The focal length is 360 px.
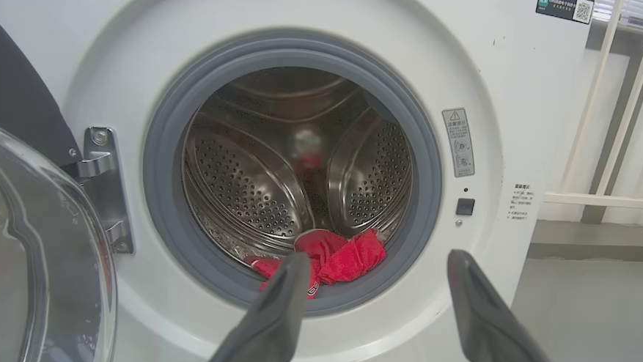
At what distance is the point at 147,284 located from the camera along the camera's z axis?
449mm

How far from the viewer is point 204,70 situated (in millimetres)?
386

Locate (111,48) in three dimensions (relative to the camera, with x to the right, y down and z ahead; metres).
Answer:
(-0.194, -0.122, 0.379)

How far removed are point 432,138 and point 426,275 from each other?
0.18 metres

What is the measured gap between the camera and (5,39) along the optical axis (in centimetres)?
28.6

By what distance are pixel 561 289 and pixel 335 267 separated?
1041 mm

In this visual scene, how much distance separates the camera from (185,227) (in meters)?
0.44

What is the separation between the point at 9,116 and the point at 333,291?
360 millimetres

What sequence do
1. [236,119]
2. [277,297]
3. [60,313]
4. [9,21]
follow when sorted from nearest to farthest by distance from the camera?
1. [277,297]
2. [60,313]
3. [9,21]
4. [236,119]

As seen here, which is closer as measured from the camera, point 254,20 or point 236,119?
point 254,20

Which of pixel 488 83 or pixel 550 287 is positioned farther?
pixel 550 287

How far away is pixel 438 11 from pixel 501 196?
8.47 inches

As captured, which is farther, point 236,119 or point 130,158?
point 236,119

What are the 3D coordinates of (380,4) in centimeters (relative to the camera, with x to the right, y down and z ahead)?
(5.9, -17.3, 36.9)

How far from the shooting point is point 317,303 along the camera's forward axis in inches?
18.20

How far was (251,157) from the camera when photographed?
2.564ft

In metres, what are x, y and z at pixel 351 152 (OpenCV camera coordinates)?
(0.065, -0.059, 0.765)

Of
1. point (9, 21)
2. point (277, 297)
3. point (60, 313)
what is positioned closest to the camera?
point (277, 297)

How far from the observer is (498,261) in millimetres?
432

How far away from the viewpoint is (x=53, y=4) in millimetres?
358

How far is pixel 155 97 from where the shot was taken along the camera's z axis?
395 mm

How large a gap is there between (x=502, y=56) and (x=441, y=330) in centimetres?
35.3

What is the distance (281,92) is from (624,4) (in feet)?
4.57
